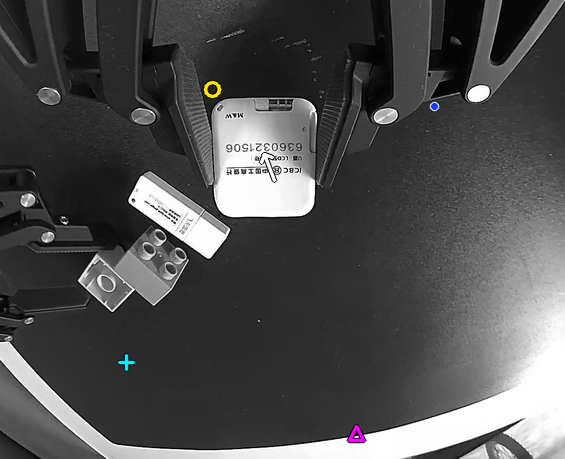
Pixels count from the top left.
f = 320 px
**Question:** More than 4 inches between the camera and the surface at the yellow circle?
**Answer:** yes

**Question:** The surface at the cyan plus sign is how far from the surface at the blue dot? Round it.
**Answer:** around 12 inches

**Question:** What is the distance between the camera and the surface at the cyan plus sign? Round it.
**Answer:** around 9 inches

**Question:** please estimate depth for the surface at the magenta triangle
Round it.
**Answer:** around 10 inches

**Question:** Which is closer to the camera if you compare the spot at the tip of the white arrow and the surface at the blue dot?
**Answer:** the spot at the tip of the white arrow

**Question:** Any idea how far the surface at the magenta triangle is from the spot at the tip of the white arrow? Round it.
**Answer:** around 11 inches

